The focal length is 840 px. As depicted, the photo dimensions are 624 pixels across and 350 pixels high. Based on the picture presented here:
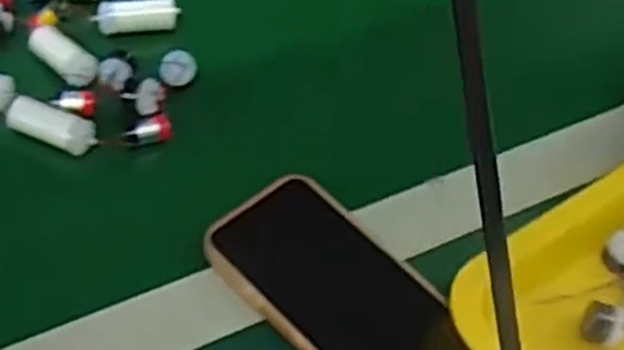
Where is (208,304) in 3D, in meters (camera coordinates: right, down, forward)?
(-0.056, 0.069, 0.441)

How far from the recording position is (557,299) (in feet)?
1.47

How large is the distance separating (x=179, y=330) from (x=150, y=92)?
146 millimetres

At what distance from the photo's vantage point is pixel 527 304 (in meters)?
0.43

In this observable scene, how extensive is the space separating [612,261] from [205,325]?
22.4cm

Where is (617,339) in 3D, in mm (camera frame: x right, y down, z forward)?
(151, 82, 423)

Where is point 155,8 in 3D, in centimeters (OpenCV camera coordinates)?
(-10.7, -11.3, 56.8)

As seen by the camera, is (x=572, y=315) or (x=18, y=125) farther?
(x=18, y=125)

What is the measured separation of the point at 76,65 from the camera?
514mm

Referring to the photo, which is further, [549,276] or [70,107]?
[70,107]

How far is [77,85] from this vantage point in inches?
20.38

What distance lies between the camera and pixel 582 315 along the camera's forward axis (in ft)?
1.45

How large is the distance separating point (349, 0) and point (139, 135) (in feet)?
0.94

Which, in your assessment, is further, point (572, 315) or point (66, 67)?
point (66, 67)

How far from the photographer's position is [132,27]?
56.1cm

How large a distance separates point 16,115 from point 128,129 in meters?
0.07

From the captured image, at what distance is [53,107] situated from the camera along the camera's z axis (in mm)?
498

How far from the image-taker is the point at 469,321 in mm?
400

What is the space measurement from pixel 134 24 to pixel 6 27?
0.08 m

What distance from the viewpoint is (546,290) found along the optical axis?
1.459 feet
